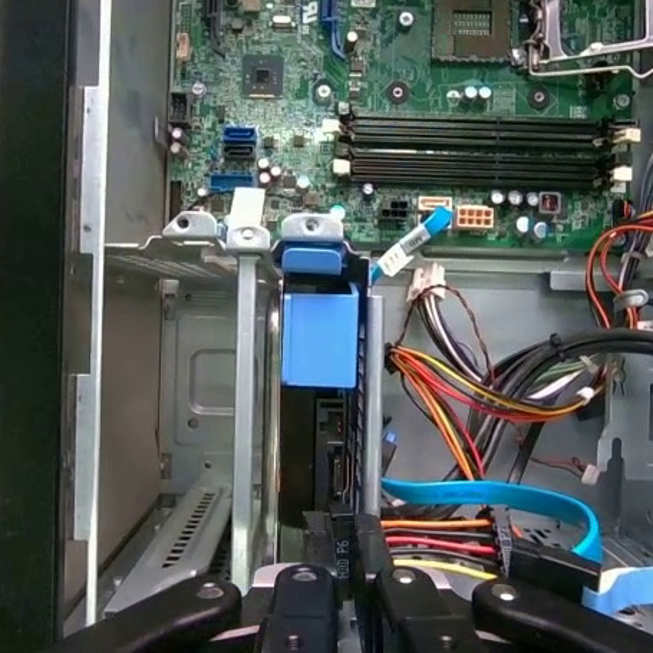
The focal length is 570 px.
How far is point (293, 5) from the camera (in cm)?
30.1
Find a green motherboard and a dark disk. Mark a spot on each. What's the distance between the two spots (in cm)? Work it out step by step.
Green motherboard: at (310, 68), depth ≈ 30.1 cm
Dark disk: at (396, 92), depth ≈ 30.0 cm
Gap across the image ≈ 4.8 cm
Depth gap = 30.1 - 30.0 = 0.1 cm
Straight-line distance = sqrt(gap across the image^2 + depth gap^2) = sqrt(4.8^2 + 0.1^2) = 4.8 cm
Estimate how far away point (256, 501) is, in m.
0.166
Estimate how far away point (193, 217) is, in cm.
15.9
